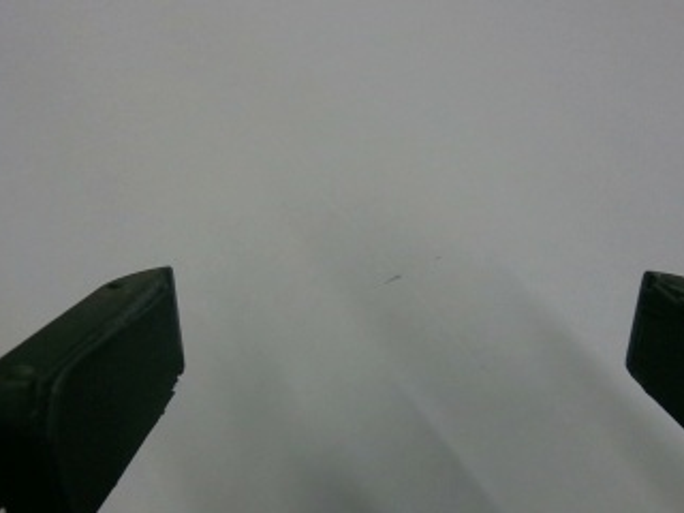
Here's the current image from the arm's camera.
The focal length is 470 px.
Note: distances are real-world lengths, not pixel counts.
[request] Work out how far pixel <131, 39> is from pixel <360, 405>. No need to be exact. Use a full sentence.
[reply] The direct distance between pixel <131, 39> and pixel <360, 405> works out to 21 centimeters.
[request] Measure pixel <390, 289> to pixel <289, 99>, straight line. No need to be exact. Use a full sentence.
[reply] Pixel <390, 289> and pixel <289, 99> are 11 centimeters apart.
[request] Between pixel <249, 437> and pixel <413, 133>, how far is it? No need to be exact. Use a full sentence.
[reply] The distance of pixel <413, 133> from pixel <249, 437> is about 14 centimeters.
[request] What's the depth of pixel <289, 99> in this frame? No need to be exact. Use a full sentence.
[reply] Pixel <289, 99> has a depth from the camera of 22 centimeters.
[request] Which one is more in the foreground, pixel <360, 405> or pixel <413, 133>? Use a full sentence.
[reply] Checking pixel <360, 405> against pixel <413, 133>, the one with less depth is pixel <360, 405>.
[request] Depth estimate for pixel <234, 146>, please. No need to be exact. Use a full sentence.
[reply] The scene depth at pixel <234, 146> is 20 centimeters.
[request] pixel <390, 289> or pixel <249, 437> nearer to camera
Use a full sentence.
[reply] Between pixel <390, 289> and pixel <249, 437>, the lens is nearest to pixel <249, 437>.
